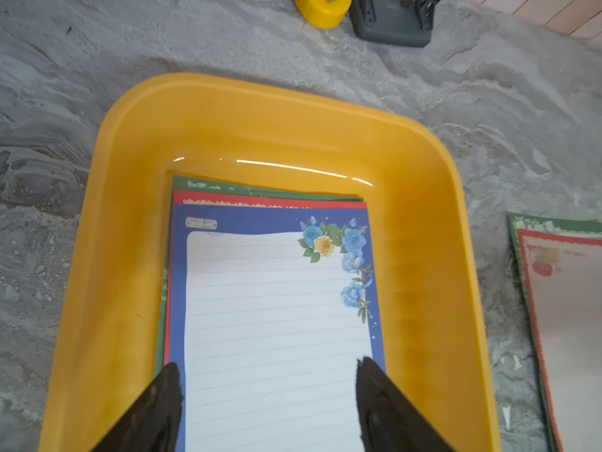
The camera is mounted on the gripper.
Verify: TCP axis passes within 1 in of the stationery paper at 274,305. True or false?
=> False
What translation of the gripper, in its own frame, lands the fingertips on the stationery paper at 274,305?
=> Right 0.1 in / down 2.5 in / forward 3.8 in
